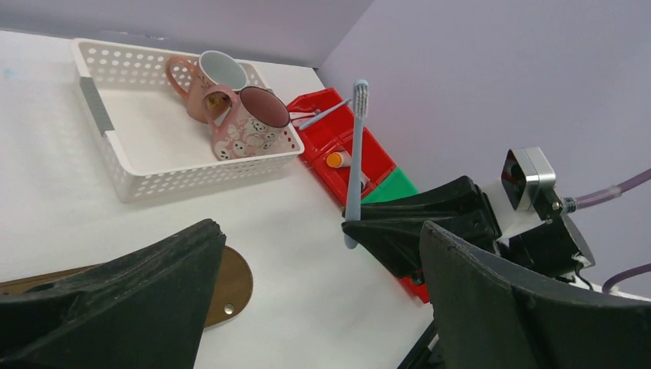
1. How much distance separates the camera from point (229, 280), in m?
Looks like 0.435 metres.
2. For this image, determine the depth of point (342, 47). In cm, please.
Around 93.1 centimetres.
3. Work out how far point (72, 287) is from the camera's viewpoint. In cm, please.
7.4 centimetres.
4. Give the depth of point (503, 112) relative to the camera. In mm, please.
About 714 millimetres from the camera.
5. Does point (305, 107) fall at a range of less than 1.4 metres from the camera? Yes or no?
Yes.
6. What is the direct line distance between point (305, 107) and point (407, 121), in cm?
Straight line: 28.1 centimetres.
